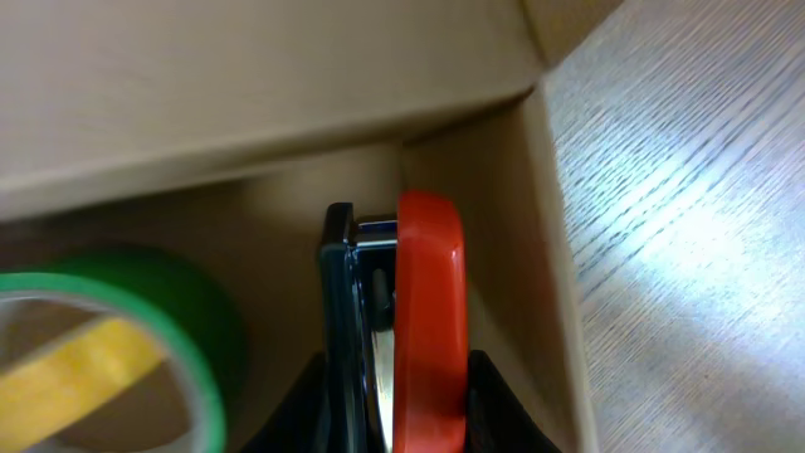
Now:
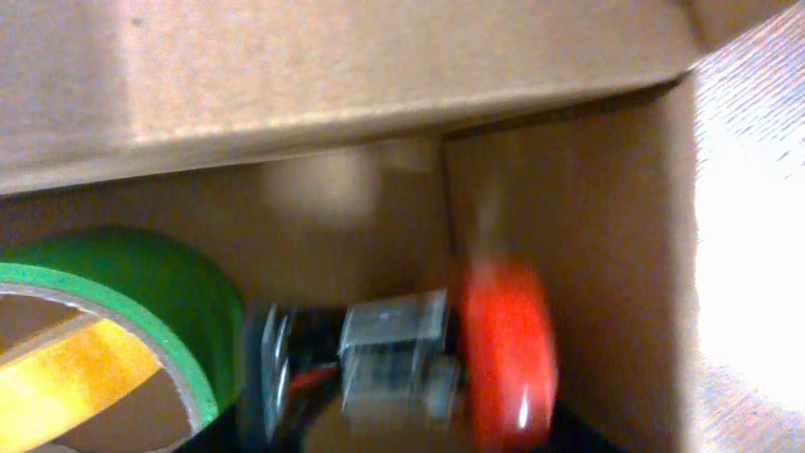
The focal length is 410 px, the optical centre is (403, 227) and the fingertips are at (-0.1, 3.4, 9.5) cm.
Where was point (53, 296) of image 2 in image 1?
[73, 298]
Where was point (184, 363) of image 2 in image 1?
[184, 350]
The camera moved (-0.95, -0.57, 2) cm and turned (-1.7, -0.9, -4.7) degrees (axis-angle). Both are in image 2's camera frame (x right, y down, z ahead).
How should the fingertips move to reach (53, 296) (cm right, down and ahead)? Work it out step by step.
Same point in image 1: (73, 298)
Lens distortion: small
Without the rotation = (73, 298) rotated by (1.7, 0.9, 4.7) degrees = (81, 258)
Disparity in y = 258 - 296 = -38 px
Pixels from centre = 258 - 227 = 31 px
Depth = (focal length * move down - pixels from centre * move ahead) / disparity = (410 * (-0.57) - 31 * 2) / (-38) = (-233.7 - 62) / (-38) = -295.7 / (-38) = 7.8 cm
Right of the camera ≈ -6.8 cm
Down from the camera ≈ 1.3 cm
Offset = (right, down, depth) - fingertips = (-6.8, 1.3, 7.8) - (-0.1, 3.4, 9.5) = (-6.7, -2.1, -1.7) cm
Between the fingers? no
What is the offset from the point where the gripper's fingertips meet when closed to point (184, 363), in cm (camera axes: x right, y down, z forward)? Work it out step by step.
Same point in image 1: (184, 350)
Lens distortion: small
Without the rotation = (184, 350) rotated by (1.7, 0.9, 4.7) degrees = (185, 318)
Disparity in y = 318 - 363 = -45 px
Pixels from centre = 318 - 227 = 91 px
Depth = (focal length * move down - pixels from centre * move ahead) / disparity = (410 * (-0.57) - 91 * 2) / (-45) = (-233.7 - 182) / (-45) = -415.7 / (-45) = 9.2 cm
Right of the camera = (x - centre x) * depth / focal length = (184 - 403) * 9.2 / 410 = -4.9 cm
Down from the camera = (y - centre y) * depth / focal length = (363 - 227) * 9.2 / 410 = 3.1 cm
Offset = (right, down, depth) - fingertips = (-4.9, 3.1, 9.2) - (-0.1, 3.4, 9.5) = (-4.8, -0.3, -0.3) cm
Between the fingers? maybe
